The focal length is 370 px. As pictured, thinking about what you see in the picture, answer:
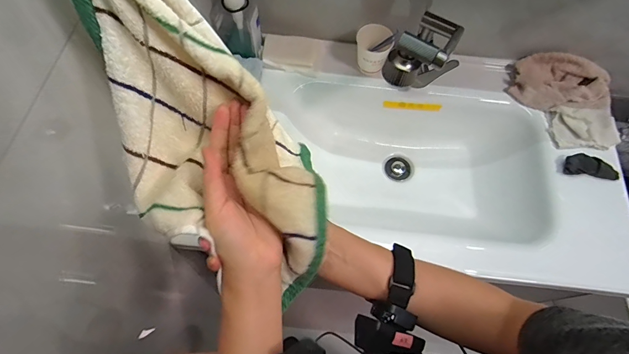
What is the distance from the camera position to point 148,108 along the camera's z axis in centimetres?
34.4

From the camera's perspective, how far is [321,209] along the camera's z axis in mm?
339

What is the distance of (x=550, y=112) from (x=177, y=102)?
0.70m

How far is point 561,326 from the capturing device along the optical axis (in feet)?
0.99

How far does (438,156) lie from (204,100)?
0.60 meters

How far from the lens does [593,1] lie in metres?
1.03

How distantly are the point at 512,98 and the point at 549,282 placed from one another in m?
0.36

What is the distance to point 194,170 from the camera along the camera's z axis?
0.35 metres

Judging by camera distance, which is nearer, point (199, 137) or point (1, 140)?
point (1, 140)

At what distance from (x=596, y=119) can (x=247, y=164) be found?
712 millimetres

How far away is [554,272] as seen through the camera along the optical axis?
0.59 meters

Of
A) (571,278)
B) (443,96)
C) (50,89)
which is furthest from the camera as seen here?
(443,96)

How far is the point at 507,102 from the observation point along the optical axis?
0.73 meters

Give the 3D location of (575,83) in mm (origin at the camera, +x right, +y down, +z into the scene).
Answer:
(543, -195, 729)

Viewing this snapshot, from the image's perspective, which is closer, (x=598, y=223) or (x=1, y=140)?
(x=1, y=140)

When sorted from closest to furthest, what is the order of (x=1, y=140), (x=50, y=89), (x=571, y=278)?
(x=1, y=140) < (x=50, y=89) < (x=571, y=278)

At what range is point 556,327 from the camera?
1.005ft

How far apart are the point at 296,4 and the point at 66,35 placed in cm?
57.5

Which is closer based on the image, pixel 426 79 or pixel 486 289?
pixel 486 289

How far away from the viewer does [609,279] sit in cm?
58.4

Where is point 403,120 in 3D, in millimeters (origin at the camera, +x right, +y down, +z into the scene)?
(193, -124, 782)

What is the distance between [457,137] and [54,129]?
2.307ft

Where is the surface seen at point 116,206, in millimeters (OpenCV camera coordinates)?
(-231, 34, 443)
